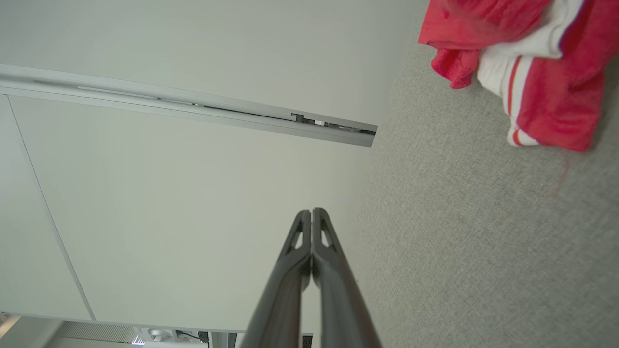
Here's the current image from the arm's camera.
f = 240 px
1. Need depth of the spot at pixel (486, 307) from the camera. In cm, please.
~15.5 cm
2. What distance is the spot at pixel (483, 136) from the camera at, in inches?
~7.0 in
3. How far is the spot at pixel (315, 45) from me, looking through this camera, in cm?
~60.3 cm
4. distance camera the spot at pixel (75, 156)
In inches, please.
~25.7 in
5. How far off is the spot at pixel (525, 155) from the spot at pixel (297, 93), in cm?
~57.2 cm
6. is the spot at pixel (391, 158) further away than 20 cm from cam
yes
